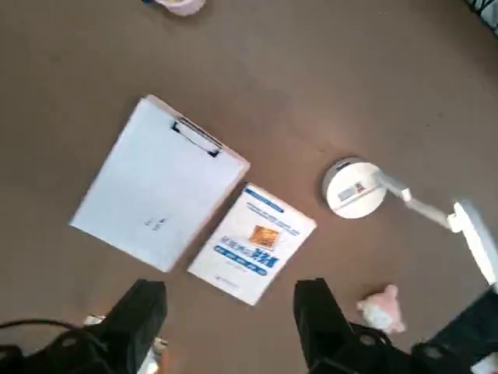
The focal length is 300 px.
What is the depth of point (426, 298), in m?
0.746
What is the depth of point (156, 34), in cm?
48.7
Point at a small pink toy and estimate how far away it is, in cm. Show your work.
Position in the image: (381, 312)
Opposite edges: (362, 314), (399, 307)
Apparent size = √((399 - 362)² + (314 - 307)²) = 38 px
Real size ≈ 8.3 cm
Distance = focal length × real size / apparent size = 300 × 8.3 / 38 = 65.5 cm
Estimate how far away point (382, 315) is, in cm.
66.9
